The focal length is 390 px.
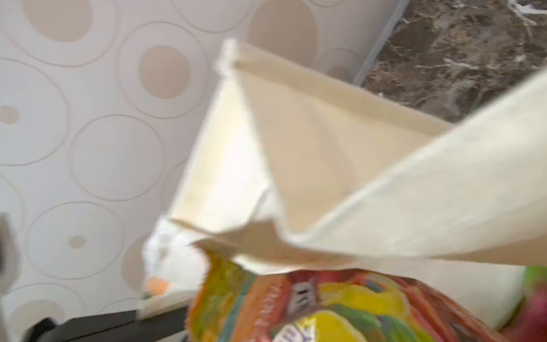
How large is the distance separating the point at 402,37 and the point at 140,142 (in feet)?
1.156

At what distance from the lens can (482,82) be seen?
1.258 ft

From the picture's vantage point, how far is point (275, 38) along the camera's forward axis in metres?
0.519

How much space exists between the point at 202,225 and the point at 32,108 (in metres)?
0.353

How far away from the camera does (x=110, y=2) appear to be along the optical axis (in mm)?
429

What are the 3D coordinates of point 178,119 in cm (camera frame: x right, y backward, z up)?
(-11.4, -50.4, 5.9)

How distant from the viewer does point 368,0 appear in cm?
55.6

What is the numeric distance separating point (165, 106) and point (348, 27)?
27.6 centimetres

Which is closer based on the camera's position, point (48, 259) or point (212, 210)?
point (212, 210)

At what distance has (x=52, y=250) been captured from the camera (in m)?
0.499

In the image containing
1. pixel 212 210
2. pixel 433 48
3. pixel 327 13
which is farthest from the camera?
pixel 327 13

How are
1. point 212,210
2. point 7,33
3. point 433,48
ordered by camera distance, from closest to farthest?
point 212,210 < point 7,33 < point 433,48

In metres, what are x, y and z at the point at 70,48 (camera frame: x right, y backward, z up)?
(-0.204, -0.431, 0.116)

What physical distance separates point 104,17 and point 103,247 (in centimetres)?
26.2

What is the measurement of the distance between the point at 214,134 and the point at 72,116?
1.222 feet

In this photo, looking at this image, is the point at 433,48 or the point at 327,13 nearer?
the point at 433,48

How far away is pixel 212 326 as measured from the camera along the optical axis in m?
0.121

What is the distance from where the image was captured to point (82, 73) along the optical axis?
1.453ft

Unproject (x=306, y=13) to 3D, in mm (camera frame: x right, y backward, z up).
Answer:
(47, -525, 196)

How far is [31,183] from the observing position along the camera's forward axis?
1.514 ft

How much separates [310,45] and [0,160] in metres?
0.384

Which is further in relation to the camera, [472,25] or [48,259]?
[48,259]

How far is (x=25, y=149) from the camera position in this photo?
447 mm
